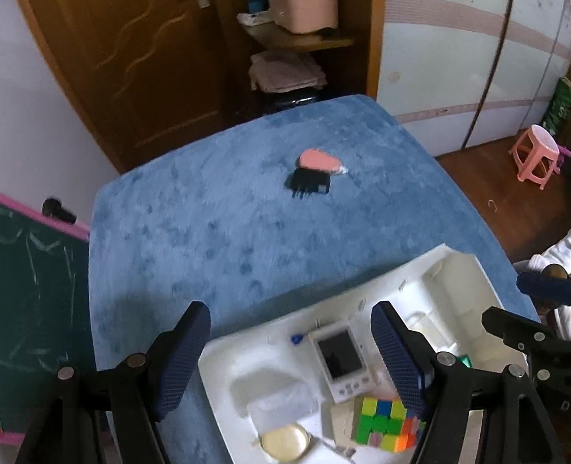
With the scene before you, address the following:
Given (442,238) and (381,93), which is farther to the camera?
(381,93)

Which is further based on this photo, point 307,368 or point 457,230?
point 457,230

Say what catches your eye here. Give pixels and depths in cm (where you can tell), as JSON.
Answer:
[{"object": "round cream tin", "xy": [285, 443], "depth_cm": 22.1}, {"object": "colour cube", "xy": [383, 423], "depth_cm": 18.7}, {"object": "white tray", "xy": [457, 276], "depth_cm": 26.2}, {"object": "brown door", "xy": [114, 32]}, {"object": "blue-covered table", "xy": [209, 223], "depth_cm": 38.6}, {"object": "pink stool", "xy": [535, 158]}]

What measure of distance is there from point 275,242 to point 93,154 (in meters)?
1.26

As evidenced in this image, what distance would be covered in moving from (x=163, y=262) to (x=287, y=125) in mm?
329

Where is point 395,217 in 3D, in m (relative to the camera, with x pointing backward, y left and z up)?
(-0.358, -0.157, 0.021)

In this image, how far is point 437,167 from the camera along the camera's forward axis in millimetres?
395

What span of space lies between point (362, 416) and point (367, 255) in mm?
199

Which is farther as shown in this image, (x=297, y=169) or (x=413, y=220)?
(x=297, y=169)

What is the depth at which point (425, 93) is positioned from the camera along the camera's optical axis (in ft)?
2.76

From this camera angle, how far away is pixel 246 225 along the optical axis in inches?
14.89

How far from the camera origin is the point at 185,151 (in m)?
0.48

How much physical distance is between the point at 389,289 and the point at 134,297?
34.4cm

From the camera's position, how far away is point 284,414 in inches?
7.27

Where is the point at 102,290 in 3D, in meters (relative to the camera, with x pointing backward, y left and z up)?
(-0.348, 0.294, -0.092)

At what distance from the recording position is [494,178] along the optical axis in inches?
44.86

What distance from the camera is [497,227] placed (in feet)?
3.27

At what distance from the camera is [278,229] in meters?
0.37
